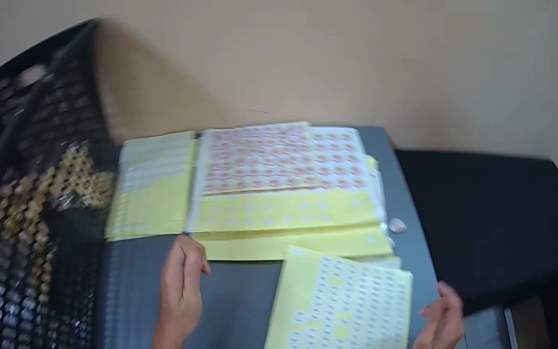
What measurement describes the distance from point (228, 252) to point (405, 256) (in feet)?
0.96

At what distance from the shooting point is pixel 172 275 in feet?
0.87

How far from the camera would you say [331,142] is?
57.4cm

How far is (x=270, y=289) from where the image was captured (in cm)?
38.8

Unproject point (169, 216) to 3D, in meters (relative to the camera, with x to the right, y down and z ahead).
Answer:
(-0.192, 0.068, 0.465)

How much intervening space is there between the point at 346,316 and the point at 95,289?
0.43 meters

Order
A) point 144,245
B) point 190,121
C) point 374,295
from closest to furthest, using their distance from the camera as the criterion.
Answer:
1. point 374,295
2. point 144,245
3. point 190,121

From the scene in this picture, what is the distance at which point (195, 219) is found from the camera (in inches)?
17.93

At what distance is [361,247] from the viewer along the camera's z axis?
1.402ft

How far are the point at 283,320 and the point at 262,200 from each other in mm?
203

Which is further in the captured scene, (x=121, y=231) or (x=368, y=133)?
(x=368, y=133)

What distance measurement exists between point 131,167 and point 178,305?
38.9 centimetres

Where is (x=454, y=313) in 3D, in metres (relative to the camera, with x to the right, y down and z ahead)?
(0.203, 0.155, 0.251)

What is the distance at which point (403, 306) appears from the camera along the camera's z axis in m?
0.38

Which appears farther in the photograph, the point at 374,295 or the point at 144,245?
the point at 144,245

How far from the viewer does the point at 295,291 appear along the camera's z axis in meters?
0.39

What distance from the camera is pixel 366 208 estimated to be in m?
0.47

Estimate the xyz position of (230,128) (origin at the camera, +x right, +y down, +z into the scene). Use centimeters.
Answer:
(-10.4, -9.9, 59.8)

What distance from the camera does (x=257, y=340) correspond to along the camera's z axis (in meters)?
0.35

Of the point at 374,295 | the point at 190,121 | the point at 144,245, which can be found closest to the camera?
the point at 374,295

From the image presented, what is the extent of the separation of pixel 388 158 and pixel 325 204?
0.641ft

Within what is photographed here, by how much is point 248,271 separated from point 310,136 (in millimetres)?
305
